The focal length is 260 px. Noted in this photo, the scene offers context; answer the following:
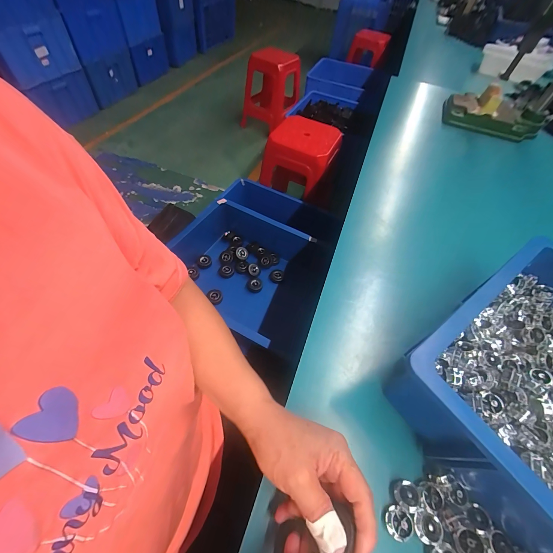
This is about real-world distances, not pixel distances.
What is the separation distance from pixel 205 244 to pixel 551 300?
675 mm

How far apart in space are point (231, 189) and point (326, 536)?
126.8 cm

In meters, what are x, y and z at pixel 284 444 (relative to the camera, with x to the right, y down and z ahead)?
(0.006, 0.140, 0.221)

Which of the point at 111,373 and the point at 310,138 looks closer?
the point at 111,373

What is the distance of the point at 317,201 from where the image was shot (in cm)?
157.8

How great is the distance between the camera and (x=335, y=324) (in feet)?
1.223

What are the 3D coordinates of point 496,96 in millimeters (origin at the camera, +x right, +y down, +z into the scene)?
(640, -524, 770)

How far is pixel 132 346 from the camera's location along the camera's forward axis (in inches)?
7.45

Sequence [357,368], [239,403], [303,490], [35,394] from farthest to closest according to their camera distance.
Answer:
[357,368]
[239,403]
[303,490]
[35,394]

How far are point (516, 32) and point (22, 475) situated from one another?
107.94 inches

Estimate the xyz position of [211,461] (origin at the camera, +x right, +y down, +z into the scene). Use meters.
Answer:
(-0.097, 0.279, 0.399)

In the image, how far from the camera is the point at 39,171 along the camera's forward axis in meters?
0.154

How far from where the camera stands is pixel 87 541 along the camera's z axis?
0.161 meters

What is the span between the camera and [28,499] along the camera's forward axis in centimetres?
13.2

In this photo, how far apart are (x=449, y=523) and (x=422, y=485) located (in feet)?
0.105

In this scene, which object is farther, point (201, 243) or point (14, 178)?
point (201, 243)

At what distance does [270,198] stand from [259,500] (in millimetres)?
1115

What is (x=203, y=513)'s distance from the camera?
370 mm

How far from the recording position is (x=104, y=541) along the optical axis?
0.578 feet

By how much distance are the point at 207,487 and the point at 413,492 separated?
0.284m

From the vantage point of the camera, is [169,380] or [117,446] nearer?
[117,446]

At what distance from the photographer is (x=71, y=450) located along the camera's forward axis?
148 mm

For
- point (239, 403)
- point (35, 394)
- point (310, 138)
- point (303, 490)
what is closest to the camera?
point (35, 394)
